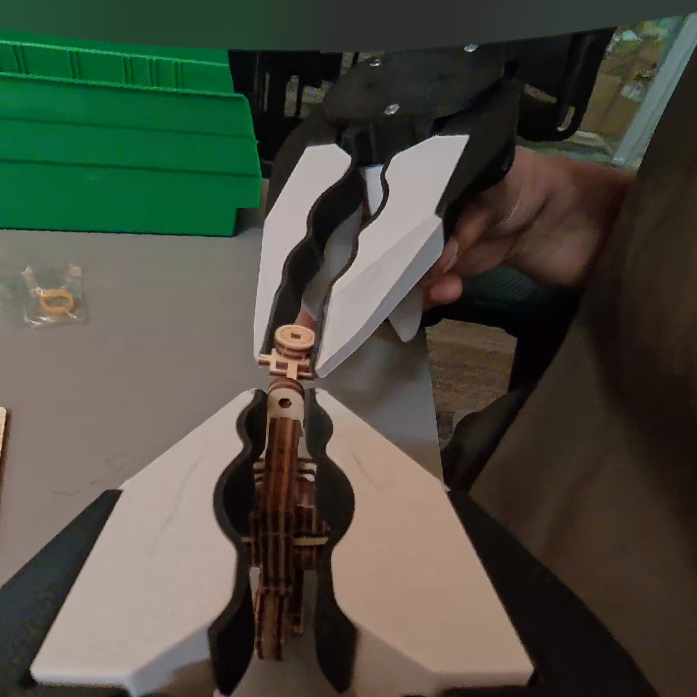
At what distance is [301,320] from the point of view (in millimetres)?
270

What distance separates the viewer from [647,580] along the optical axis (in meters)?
0.191

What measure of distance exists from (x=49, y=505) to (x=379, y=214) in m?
0.180

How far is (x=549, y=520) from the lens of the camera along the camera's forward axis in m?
0.229

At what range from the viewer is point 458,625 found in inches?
2.61

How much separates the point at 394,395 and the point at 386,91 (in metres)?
0.151

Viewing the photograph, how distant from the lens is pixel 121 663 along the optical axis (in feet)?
0.182

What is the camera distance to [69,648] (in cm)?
5.7

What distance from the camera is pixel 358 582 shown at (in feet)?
0.236

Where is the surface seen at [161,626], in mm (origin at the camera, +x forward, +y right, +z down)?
(61, -26, 38)

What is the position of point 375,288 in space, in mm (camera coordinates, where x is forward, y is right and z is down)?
(171, 7, -17)

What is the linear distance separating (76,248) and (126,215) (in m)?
0.045

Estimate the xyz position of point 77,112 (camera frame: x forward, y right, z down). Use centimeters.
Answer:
(33.5, -17.5, -14.6)

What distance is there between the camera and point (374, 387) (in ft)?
1.007

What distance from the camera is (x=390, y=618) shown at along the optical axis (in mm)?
66
